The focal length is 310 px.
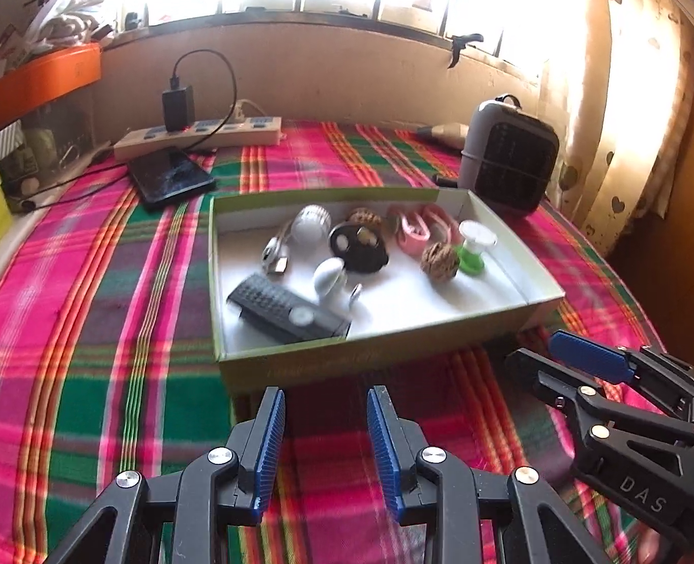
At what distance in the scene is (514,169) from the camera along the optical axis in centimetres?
30.7

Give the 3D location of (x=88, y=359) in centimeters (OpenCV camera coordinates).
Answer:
(-15.9, 4.3, 14.1)

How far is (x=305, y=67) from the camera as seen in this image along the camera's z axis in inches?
18.65

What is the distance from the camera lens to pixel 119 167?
33.7 cm

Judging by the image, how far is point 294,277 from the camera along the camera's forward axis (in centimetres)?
21.4

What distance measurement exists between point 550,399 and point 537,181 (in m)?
0.302

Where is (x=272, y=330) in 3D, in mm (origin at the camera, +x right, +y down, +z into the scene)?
(-39, 25, 158)

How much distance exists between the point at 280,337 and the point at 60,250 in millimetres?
246

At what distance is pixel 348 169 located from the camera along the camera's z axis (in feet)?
1.202

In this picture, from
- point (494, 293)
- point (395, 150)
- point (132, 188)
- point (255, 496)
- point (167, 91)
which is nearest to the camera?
point (255, 496)

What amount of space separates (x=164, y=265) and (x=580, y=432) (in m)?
0.265

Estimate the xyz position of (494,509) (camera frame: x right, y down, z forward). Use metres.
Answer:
(0.040, 0.057, 0.059)

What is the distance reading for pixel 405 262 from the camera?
246mm

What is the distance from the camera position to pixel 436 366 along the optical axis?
18.0 cm

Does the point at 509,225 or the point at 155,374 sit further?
the point at 509,225

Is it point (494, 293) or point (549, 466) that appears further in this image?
point (494, 293)

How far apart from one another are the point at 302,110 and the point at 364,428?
0.561 metres

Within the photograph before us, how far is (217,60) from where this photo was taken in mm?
423

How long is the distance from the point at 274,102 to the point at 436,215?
16.16 inches

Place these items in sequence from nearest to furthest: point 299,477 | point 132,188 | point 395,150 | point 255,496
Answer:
point 255,496, point 299,477, point 132,188, point 395,150

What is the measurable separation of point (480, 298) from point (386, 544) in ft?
0.607

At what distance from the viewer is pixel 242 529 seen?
99 mm

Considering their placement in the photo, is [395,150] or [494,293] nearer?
[494,293]
